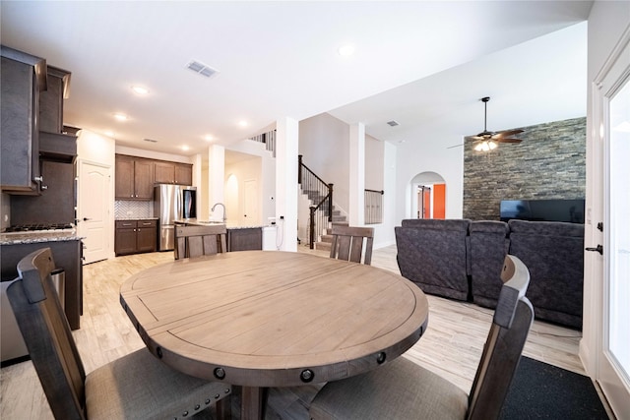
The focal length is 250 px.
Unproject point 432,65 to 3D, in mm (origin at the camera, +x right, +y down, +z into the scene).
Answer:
(1281, -1576, 2719)

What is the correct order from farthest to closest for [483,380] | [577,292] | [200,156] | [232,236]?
1. [200,156]
2. [232,236]
3. [577,292]
4. [483,380]

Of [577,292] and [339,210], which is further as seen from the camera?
[339,210]

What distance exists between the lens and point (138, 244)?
6.04m

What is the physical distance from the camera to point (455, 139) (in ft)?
22.8

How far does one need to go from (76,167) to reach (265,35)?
15.7 feet

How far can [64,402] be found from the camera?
28.1 inches

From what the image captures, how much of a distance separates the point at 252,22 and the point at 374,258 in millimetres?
4574

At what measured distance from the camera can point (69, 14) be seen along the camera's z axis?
197cm

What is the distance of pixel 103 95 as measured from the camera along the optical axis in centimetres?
339

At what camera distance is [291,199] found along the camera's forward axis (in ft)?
13.9

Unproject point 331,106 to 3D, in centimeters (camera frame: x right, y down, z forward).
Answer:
(25, -158, 382)

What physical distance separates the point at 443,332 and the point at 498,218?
556cm

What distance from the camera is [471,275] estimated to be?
2877 millimetres

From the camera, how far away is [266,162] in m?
6.89

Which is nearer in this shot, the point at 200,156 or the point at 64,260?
the point at 64,260

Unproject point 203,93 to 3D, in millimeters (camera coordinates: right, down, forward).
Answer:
(-1500, -1559, 3350)

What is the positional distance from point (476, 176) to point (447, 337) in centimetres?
599

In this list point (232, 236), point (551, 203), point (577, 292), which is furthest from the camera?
point (551, 203)

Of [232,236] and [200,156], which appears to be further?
[200,156]

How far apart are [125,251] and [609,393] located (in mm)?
7557

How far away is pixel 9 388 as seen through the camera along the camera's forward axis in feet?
5.25

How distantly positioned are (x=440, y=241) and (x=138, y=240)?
6549 mm
